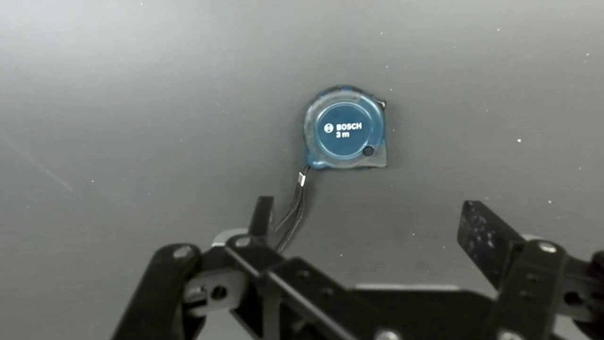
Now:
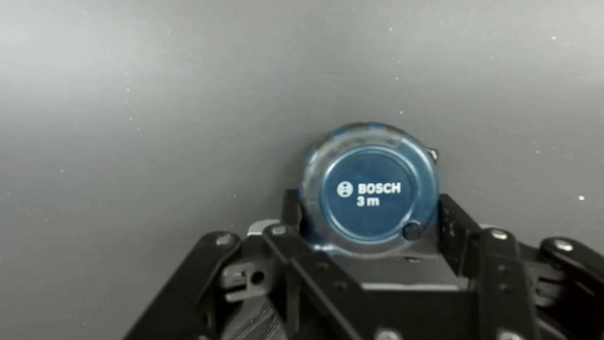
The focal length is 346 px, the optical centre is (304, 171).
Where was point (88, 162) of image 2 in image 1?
[194, 133]
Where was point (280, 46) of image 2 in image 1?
[308, 51]
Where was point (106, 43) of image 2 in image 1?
[199, 58]
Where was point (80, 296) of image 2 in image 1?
[196, 214]
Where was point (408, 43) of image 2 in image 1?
[395, 42]
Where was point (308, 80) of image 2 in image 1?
[328, 72]
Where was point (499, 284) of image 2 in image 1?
on the gripper
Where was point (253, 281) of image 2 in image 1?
on the gripper
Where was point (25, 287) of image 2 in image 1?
[165, 210]
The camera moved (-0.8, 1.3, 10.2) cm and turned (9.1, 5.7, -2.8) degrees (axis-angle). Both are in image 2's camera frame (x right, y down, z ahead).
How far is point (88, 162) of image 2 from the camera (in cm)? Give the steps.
In image 1: (194, 133)
Lens distortion: small
With the camera's turn undone = (194, 133) rotated by (-9.1, -5.7, 2.8) degrees = (156, 181)
Parallax in x = 156 − 88 = 68 px
Pixels from centre = 156 − 304 = -148 px
Depth = (focal length × move right − pixels from centre × move ahead) ÷ parallax = (346 × (-0.8) − (-148) × 10.2) ÷ 68 = (-276.8 − (-1509.6)) ÷ 68 = 1232.8 ÷ 68 = 18.1 cm
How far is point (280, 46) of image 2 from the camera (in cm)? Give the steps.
In image 1: (308, 51)
Lens distortion: small
With the camera's turn undone = (308, 51) rotated by (-9.1, -5.7, 2.8) degrees = (278, 109)
Parallax in y = 109 − 46 = 63 px
Pixels from centre = 109 − 171 = -62 px
Depth = (focal length × move down − pixels from centre × move ahead) ÷ parallax = (346 × 1.3 − (-62) × 10.2) ÷ 63 = (449.8 − (-632.4)) ÷ 63 = 1082.2 ÷ 63 = 17.2 cm
